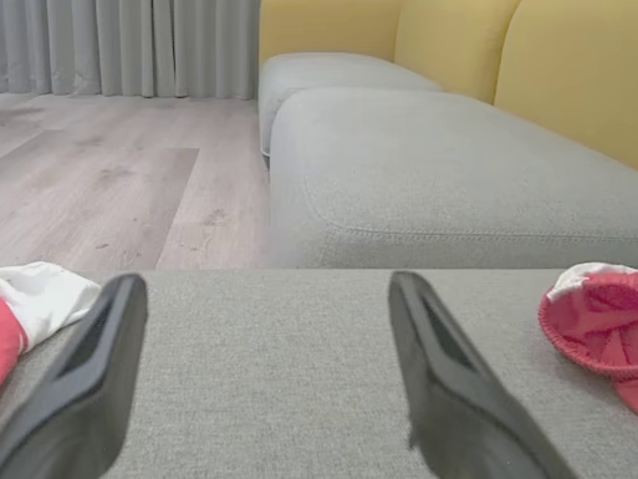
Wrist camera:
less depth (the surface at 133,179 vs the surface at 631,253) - the surface at 631,253
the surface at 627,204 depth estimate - 0.79 m
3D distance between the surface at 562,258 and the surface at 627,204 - 0.14 m
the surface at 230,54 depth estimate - 3.71 m
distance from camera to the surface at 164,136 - 2.66 m
